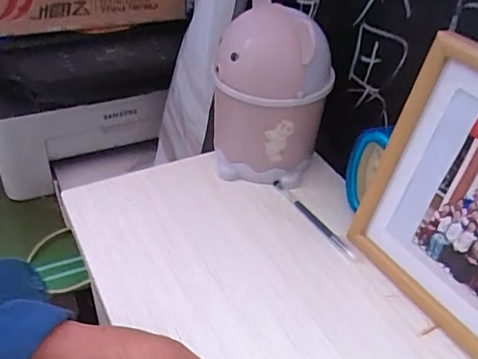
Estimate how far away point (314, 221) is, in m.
0.576
